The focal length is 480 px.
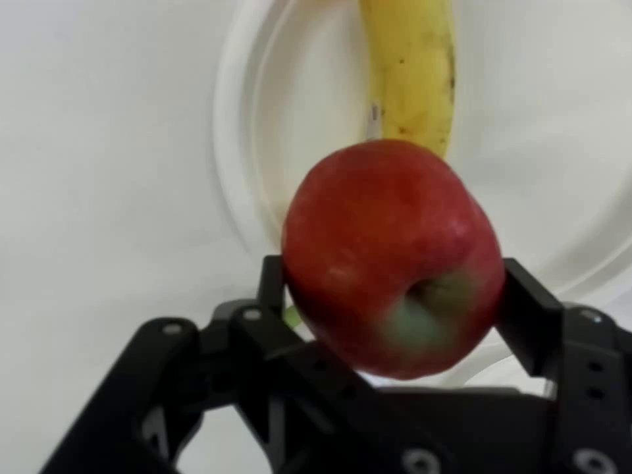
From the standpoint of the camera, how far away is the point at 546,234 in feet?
0.801

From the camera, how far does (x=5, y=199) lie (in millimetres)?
243

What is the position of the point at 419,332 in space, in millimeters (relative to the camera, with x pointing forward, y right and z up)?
(130, 27, -26)

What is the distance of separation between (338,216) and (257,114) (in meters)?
0.101

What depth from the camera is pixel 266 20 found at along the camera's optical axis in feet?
0.631

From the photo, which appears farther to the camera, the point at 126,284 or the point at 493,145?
the point at 126,284

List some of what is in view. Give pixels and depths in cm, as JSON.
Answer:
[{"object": "apple", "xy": [383, 231], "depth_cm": 12.2}, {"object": "plate", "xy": [571, 132], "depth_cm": 22.2}, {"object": "banana", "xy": [413, 73], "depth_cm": 18.5}]

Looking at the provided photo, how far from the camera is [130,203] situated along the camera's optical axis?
9.55 inches

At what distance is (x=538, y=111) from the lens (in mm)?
218

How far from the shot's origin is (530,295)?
139 mm

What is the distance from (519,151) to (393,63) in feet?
0.265

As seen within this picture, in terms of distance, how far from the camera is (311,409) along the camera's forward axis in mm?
85

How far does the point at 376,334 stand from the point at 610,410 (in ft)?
0.181

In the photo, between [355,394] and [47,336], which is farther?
[47,336]

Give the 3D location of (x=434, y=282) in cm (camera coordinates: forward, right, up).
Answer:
(13.0, 3.2, -1.2)

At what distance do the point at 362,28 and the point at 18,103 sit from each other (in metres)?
0.162

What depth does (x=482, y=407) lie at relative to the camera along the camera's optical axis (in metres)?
0.093

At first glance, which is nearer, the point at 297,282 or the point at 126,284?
the point at 297,282
